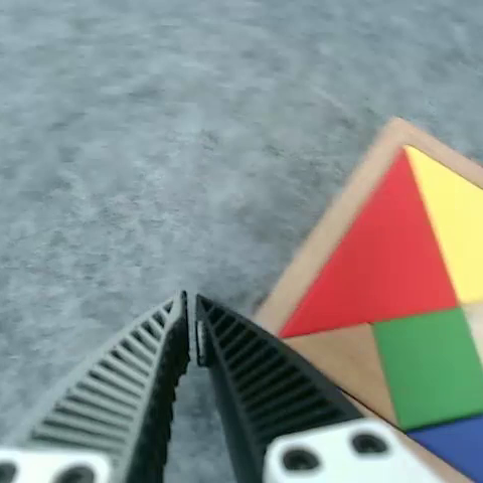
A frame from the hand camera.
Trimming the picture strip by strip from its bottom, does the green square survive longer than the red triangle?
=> No.
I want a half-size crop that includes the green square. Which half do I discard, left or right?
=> Left.
